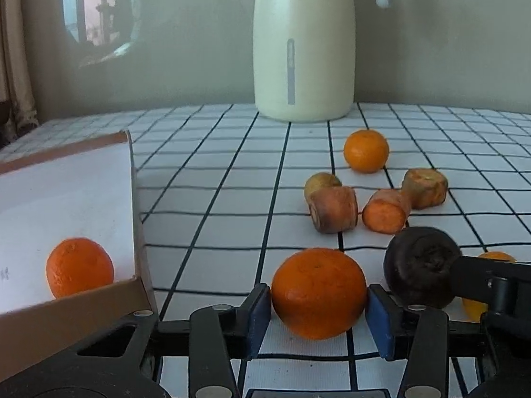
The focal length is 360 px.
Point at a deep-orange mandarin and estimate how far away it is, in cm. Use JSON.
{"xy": [319, 293], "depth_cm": 12.8}
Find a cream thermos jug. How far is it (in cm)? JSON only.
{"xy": [303, 21], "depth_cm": 36.7}
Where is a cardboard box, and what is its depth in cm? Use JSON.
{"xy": [33, 206], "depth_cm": 24.1}
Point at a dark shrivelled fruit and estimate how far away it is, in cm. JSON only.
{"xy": [423, 273], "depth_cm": 16.2}
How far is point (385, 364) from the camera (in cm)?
14.2
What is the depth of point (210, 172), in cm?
30.9
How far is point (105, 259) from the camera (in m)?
0.162
